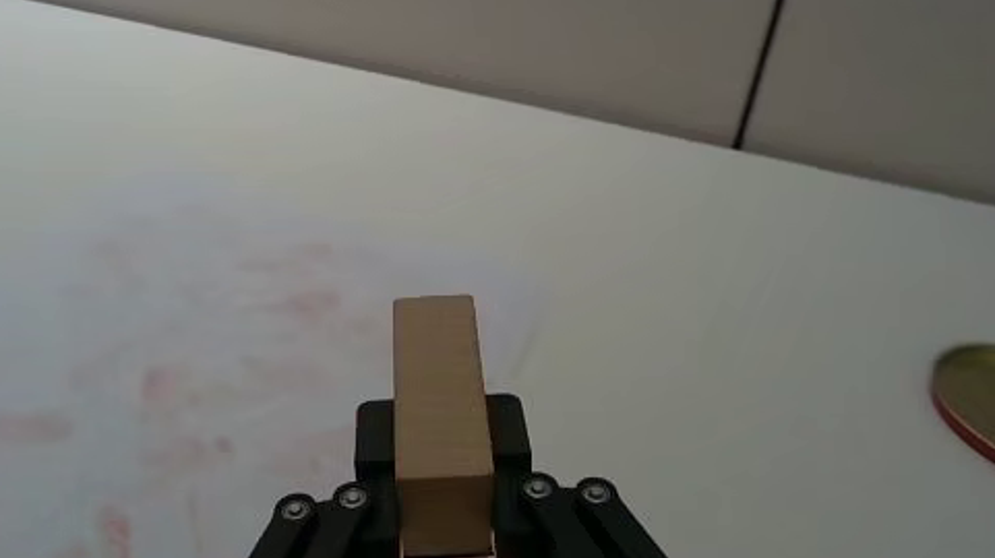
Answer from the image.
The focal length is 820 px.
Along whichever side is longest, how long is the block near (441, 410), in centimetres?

Somewhere around 5.4 centimetres.

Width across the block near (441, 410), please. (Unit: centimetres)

Somewhere near 1.9 centimetres.

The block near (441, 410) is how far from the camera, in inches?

It's 6.4 inches away.

